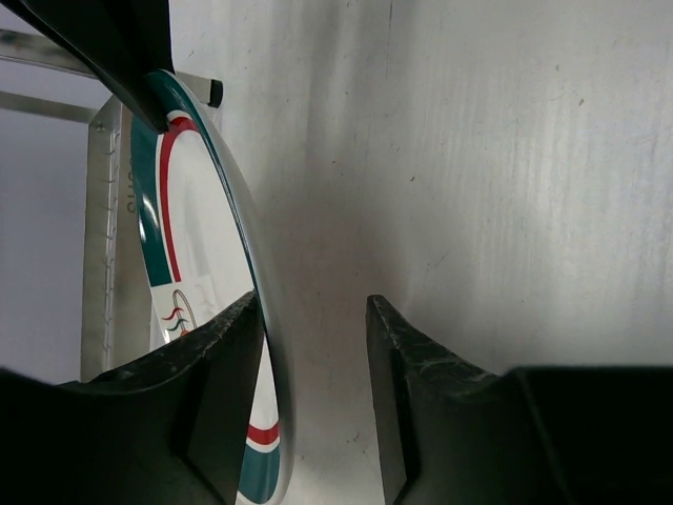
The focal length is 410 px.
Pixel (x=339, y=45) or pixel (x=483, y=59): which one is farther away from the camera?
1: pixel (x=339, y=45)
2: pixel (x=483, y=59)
1
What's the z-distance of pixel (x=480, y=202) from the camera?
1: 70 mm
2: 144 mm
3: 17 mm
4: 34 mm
2
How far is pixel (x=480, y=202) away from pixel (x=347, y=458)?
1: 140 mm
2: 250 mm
1
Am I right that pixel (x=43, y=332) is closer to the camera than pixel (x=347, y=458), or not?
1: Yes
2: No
2
